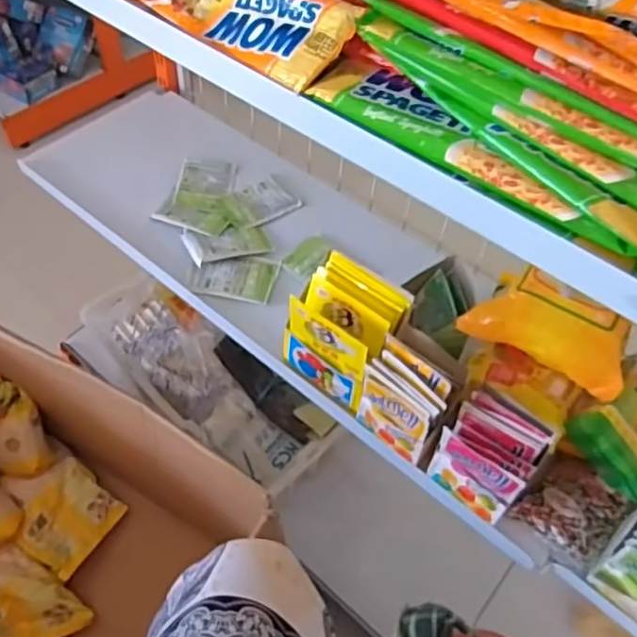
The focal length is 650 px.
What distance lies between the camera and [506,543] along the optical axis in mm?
664

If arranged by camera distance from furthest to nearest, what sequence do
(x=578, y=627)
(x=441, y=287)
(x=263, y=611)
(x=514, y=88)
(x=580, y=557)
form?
(x=578, y=627) > (x=441, y=287) > (x=580, y=557) > (x=263, y=611) > (x=514, y=88)

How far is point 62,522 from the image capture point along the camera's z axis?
41.30 inches

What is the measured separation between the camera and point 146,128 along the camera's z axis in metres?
1.05

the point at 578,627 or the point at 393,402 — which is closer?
the point at 393,402

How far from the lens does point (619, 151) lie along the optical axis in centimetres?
40.9

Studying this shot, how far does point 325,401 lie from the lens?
74.8 cm

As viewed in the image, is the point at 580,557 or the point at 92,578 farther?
the point at 92,578

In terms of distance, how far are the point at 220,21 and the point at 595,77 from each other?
30.0 centimetres

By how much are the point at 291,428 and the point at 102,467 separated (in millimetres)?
326

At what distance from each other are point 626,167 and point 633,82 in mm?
58

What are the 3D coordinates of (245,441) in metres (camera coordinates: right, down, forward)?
(-0.115, 0.190, 1.040)

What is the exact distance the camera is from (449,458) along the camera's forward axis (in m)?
0.64

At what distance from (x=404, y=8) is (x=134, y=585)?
94.7 cm

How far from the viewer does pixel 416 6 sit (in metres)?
0.43

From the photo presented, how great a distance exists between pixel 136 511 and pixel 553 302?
764 millimetres

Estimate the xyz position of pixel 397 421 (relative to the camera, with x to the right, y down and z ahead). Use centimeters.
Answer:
(7.8, 10.0, 65.9)

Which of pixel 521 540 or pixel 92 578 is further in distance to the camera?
pixel 92 578

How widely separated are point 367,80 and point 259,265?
400 mm

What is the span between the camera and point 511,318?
653 millimetres

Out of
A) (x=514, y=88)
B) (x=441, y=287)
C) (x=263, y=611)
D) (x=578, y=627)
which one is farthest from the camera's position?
(x=578, y=627)

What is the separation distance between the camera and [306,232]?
2.897 ft

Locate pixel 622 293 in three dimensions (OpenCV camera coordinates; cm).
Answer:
(18.9, -1.7, 41.1)
